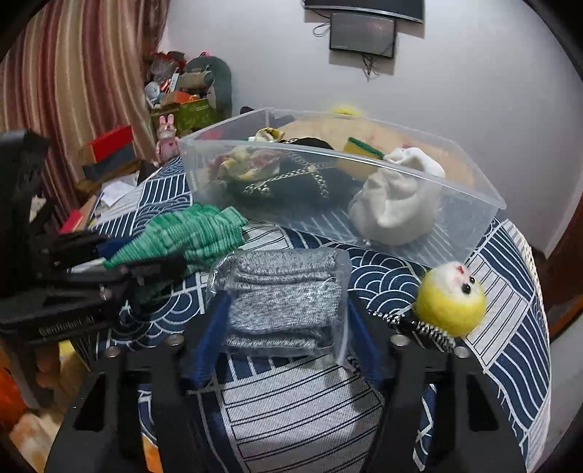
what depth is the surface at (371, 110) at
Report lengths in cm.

~119 cm.

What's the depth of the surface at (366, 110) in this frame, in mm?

~1201 mm.

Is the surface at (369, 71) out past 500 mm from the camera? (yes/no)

Yes.

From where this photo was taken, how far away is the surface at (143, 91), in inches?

~47 in.

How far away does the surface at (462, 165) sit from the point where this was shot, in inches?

~6 in.

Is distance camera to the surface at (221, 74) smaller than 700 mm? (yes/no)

No.

